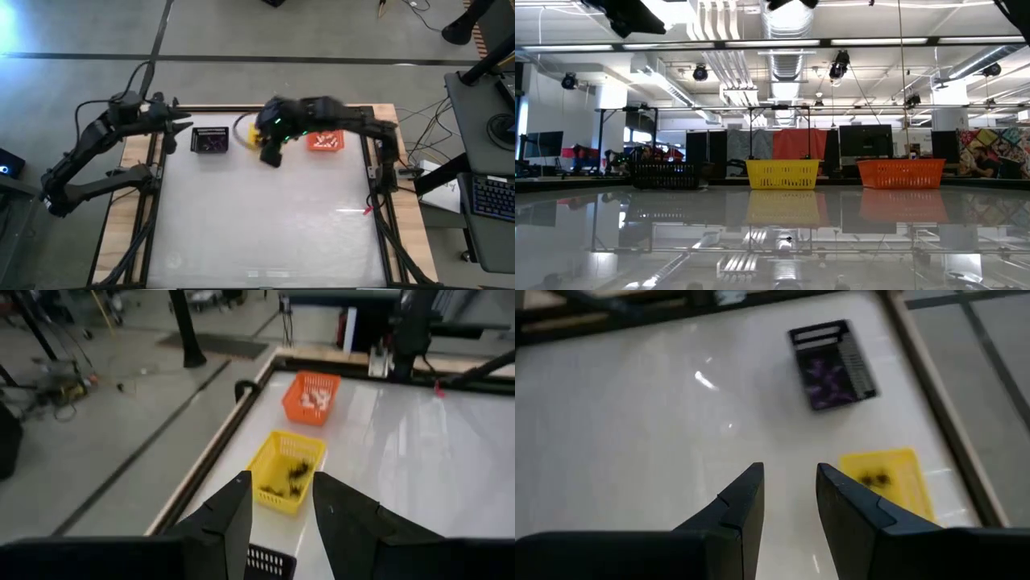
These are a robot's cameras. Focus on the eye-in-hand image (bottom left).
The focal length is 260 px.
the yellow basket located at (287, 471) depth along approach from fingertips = 36.3 cm
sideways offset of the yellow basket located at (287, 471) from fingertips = Right by 4.3 cm
